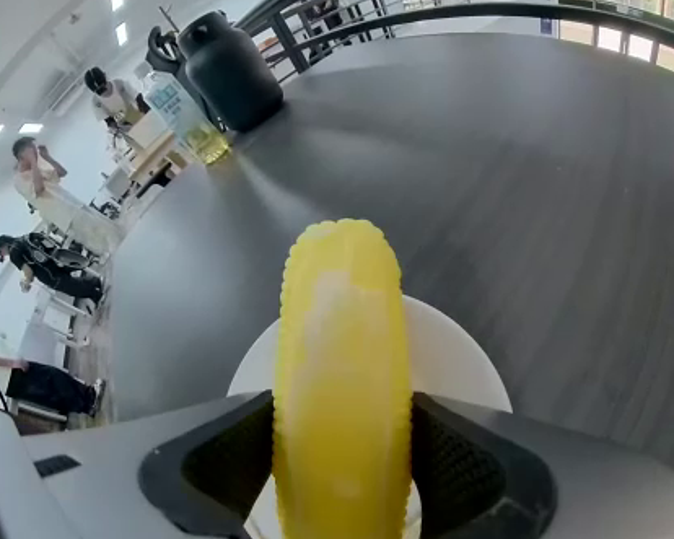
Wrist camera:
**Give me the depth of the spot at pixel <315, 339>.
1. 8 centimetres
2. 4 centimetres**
1.

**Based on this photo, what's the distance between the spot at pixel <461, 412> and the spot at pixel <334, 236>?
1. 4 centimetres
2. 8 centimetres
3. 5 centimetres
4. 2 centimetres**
2.

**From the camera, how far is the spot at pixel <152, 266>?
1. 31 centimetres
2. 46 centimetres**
1.

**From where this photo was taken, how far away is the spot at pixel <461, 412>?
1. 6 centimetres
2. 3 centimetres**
1.

